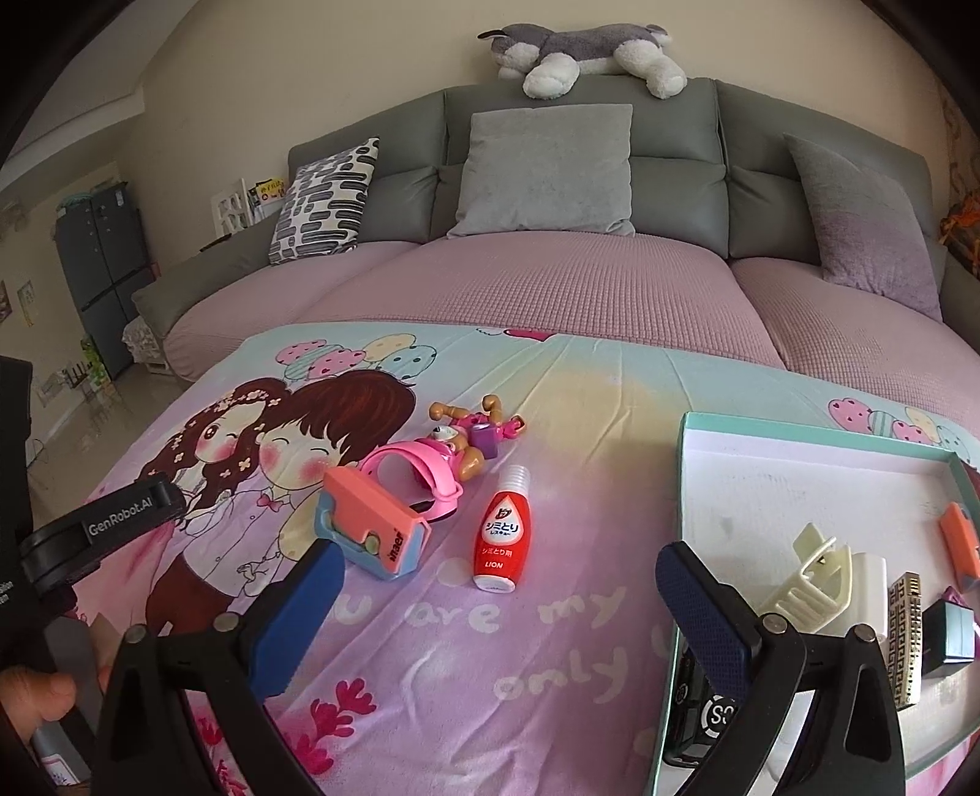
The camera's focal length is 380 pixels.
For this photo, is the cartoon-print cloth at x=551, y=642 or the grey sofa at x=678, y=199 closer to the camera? The cartoon-print cloth.
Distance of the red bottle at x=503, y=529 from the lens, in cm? 18.7 cm.
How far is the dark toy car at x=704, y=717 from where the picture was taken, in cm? 9.3 cm.
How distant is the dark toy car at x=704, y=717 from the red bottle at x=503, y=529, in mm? 131 mm.
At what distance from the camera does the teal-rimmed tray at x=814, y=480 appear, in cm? 18.5 cm.
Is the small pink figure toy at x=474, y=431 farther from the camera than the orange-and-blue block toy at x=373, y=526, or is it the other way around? The small pink figure toy.
